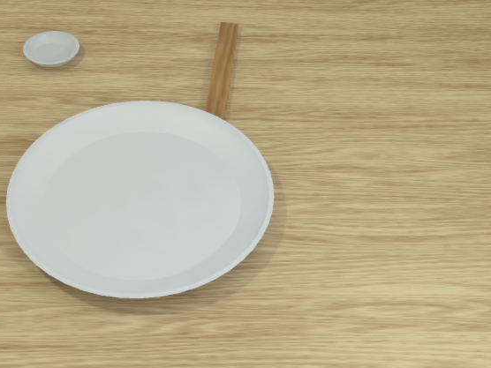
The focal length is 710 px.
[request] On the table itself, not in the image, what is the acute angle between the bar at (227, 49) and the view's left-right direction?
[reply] 85 degrees.
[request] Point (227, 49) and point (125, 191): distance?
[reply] 25 centimeters.
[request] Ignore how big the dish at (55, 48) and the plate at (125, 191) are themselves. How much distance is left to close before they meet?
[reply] 10 centimeters.
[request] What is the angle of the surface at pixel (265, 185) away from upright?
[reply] 50 degrees.
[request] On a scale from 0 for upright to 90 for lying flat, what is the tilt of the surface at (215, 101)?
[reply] 90 degrees.
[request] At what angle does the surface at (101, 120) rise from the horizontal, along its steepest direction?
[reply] 33 degrees.
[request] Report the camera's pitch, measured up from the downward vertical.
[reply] 43 degrees.
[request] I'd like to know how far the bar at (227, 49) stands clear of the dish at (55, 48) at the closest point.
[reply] 16 centimeters.
